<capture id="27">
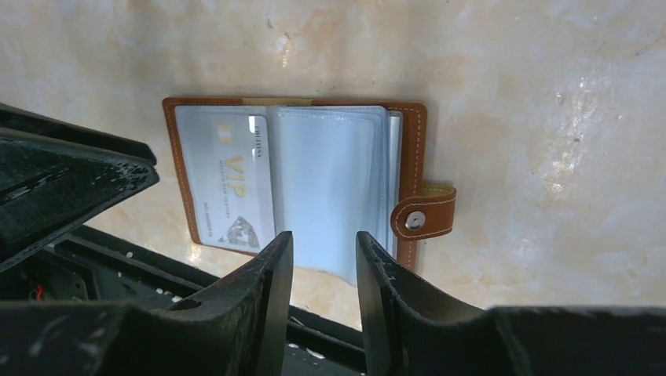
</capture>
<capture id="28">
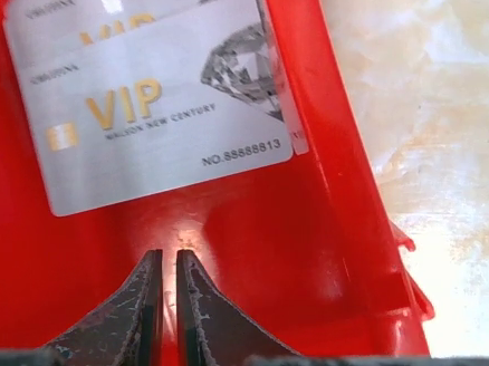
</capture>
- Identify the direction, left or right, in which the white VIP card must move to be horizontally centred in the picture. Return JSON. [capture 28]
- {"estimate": "right"}
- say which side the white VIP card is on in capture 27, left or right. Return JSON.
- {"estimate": "left"}
